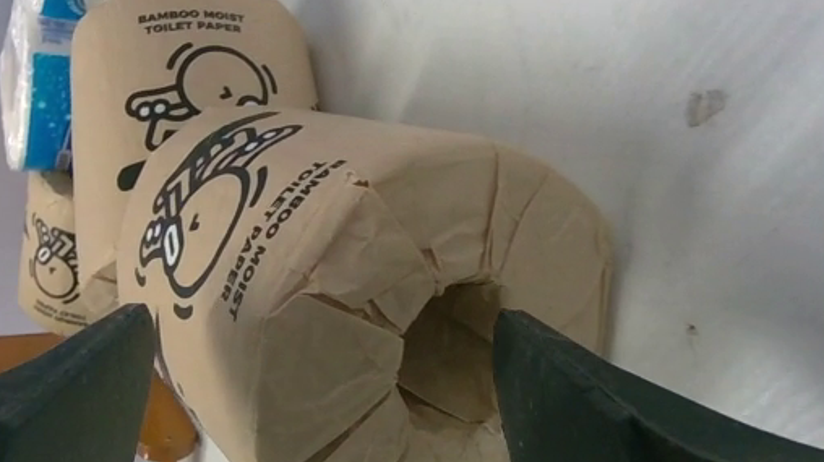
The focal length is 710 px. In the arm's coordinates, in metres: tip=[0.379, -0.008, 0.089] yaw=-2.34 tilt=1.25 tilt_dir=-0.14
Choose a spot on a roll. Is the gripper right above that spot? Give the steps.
Roll: pixel (334, 242)
Going straight down, the gripper lands at: (322, 318)
Gap right in the picture: about 0.014 m
Gap up in the picture: about 0.017 m
Picture right, in the arm's axes = (cos(yaw), sin(yaw)) = (cos(-2.34), sin(-2.34)) = (-0.696, -0.718)
Picture up, in the arm's axes = (-sin(yaw), cos(yaw)) = (0.718, -0.696)
Move = gap right * picture right + gap up * picture up = 0.014 * (-0.696, -0.718) + 0.017 * (0.718, -0.696) = (0.002, -0.022) m
New position = tip + move = (0.379, -0.008) + (0.002, -0.022) = (0.381, -0.030) m
Length of the move = sqrt(0.002^2 + (-0.022)^2) = 0.022 m
Lined up (within 0.02 m)? 0.022 >= 0.02, so no
